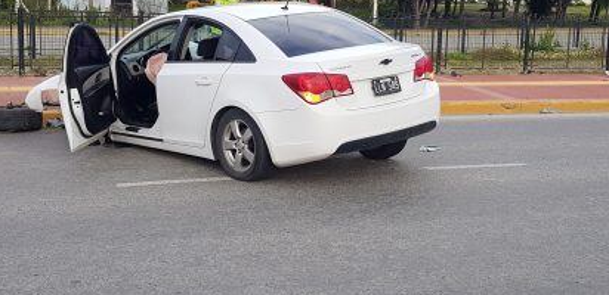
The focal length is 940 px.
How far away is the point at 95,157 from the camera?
368 inches

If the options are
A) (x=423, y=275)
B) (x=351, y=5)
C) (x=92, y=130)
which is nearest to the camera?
(x=423, y=275)

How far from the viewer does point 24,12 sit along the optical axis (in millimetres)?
16515

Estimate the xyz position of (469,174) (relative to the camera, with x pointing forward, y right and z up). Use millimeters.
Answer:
(8711, 1525, -253)

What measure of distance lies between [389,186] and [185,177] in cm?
180

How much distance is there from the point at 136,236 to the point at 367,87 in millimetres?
2461

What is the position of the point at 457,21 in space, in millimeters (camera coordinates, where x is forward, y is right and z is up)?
(20049, 3268, 2700)

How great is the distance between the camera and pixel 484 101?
14.0m

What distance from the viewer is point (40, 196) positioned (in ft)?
25.0

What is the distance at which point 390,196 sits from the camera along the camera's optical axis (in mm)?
7716

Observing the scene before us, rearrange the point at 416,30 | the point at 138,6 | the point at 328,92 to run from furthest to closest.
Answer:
the point at 138,6, the point at 416,30, the point at 328,92

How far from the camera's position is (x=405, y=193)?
25.7ft

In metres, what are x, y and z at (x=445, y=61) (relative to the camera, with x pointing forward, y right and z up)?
(19.17, 2.88, 1.76)

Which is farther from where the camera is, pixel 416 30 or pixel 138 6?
pixel 138 6

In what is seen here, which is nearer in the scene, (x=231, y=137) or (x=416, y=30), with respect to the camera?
(x=231, y=137)

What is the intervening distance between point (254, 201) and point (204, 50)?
1809mm

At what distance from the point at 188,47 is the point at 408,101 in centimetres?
214

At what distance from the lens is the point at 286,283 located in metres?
5.42

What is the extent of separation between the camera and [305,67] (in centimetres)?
768

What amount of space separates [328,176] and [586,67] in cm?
1328

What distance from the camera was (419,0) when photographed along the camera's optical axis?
57.3 m

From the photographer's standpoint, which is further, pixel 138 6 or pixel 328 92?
pixel 138 6

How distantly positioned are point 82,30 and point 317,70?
2.63 metres
